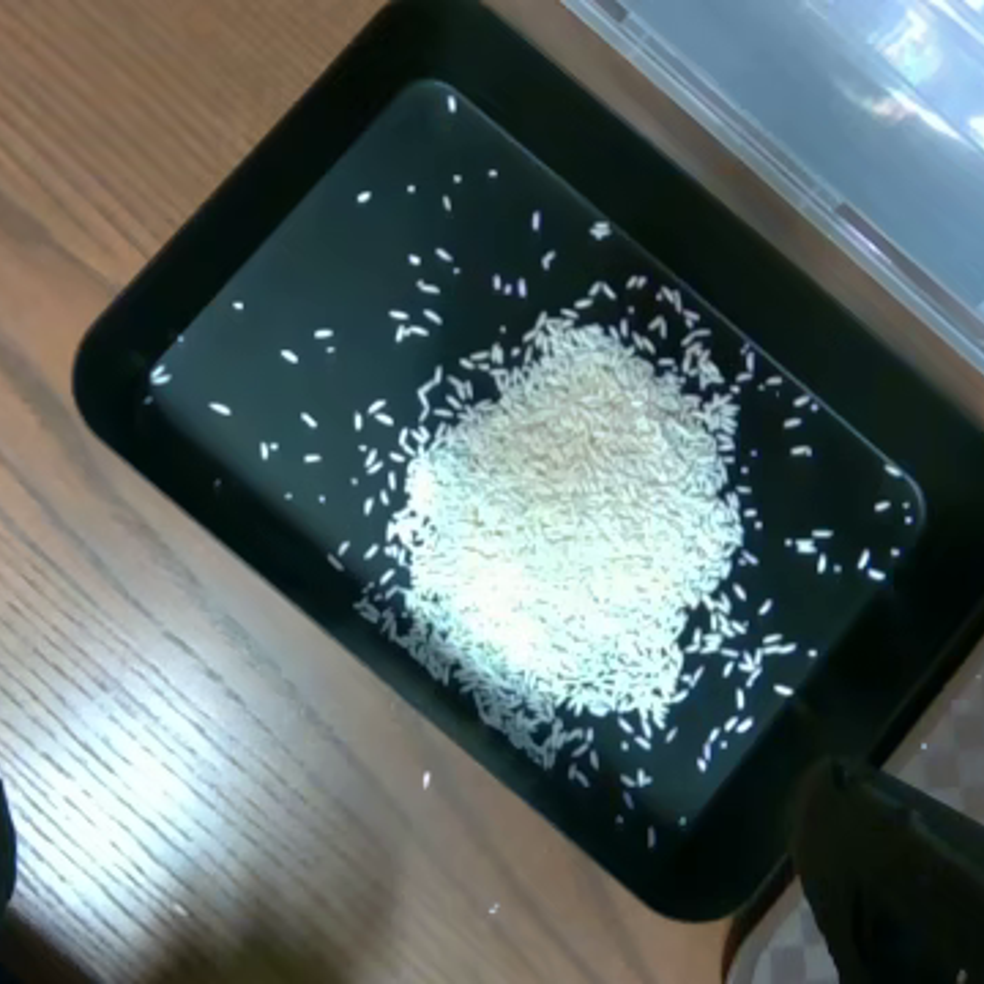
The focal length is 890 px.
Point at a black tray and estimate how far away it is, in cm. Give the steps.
Pixel: (441, 94)
Endpoints: (238, 172), (895, 737)
Size in the image = √((895 - 238)² + (737 - 172)²) = 867 px
True size ≈ 28.5 cm
Distance from the camera = focal length × true size / size in the image = 890 × 28.5 / 867 = 29.3 cm
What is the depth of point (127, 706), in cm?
30.5
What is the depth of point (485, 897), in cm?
30.6
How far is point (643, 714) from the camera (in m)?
0.310
